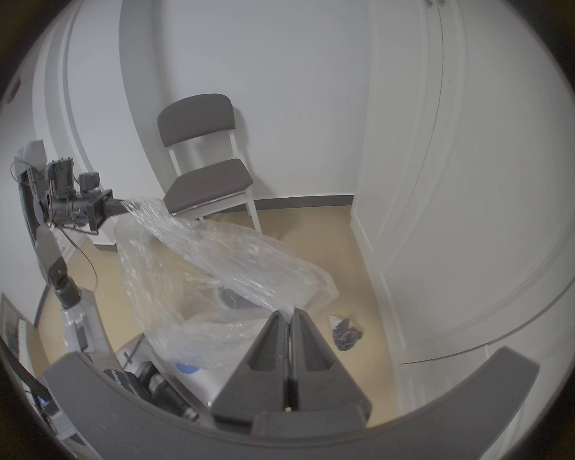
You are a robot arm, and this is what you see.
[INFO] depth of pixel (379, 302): 56.3 cm.
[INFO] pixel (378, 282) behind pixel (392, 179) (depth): 13.2 cm.
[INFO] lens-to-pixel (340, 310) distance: 60.3 cm.
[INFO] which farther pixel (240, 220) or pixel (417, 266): Pixel (240, 220).
